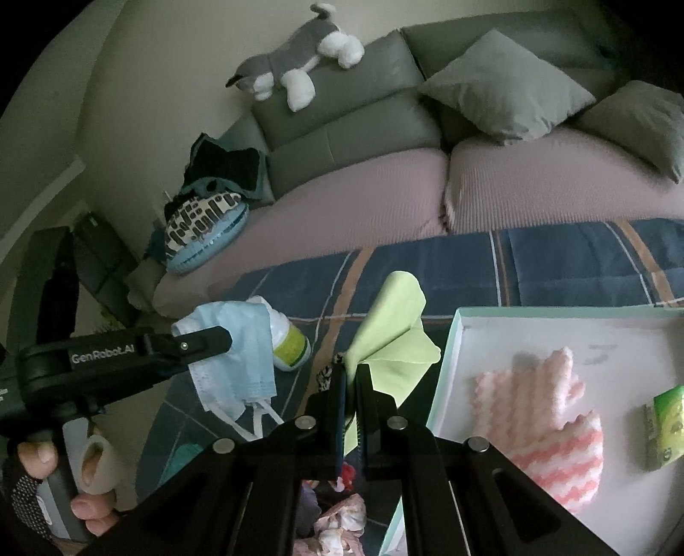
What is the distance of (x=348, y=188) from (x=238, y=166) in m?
0.67

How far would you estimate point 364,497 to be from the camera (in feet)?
0.60

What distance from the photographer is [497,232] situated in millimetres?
320

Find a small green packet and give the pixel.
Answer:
(667, 423)

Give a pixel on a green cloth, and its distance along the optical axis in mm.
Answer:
(393, 337), 147 mm

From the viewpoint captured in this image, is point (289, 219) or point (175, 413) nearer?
point (175, 413)

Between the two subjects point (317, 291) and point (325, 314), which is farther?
point (317, 291)

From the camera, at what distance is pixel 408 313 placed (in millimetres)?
153

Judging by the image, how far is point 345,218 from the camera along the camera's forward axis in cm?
58.0

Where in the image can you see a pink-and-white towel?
(551,410)

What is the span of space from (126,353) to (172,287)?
1193 millimetres

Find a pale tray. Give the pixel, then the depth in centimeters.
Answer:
[534, 312], 19.6 centimeters

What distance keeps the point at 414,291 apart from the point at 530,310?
134 millimetres

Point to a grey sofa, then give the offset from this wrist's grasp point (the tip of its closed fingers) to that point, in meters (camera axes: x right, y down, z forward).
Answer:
(351,141), offset (0.016, -0.619, 0.704)

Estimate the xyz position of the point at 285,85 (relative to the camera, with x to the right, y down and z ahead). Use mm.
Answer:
(-248, -885, 785)

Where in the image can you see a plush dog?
[299, 64]

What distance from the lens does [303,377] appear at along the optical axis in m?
0.31

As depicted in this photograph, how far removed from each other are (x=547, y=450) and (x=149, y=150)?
94.92 inches

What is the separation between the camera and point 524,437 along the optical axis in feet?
0.44

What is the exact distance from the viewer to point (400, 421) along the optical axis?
78mm

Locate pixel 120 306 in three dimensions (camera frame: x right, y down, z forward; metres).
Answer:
(-3.004, 0.067, 2.537)

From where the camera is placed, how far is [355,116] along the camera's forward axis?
0.80 m

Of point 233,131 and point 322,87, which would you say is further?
point 233,131
